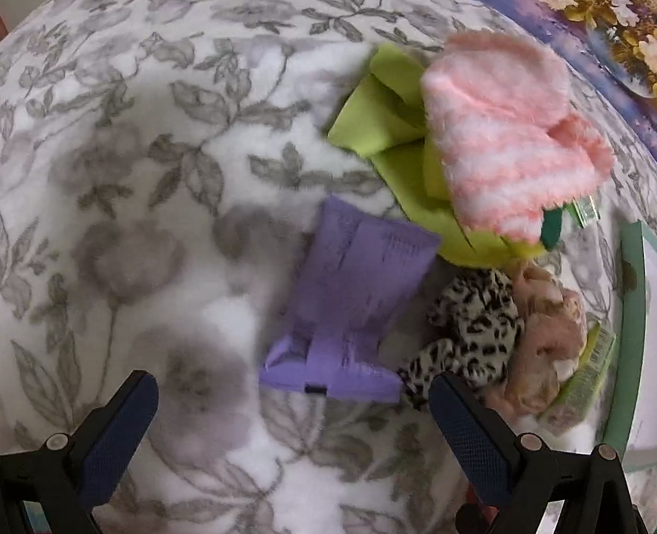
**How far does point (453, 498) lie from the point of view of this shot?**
about 0.141m

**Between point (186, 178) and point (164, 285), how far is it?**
about 0.060m

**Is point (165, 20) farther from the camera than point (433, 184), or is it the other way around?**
point (165, 20)

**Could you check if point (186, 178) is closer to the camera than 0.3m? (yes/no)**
yes

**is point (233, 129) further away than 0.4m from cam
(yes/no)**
no

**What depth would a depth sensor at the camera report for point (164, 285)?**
about 0.144m

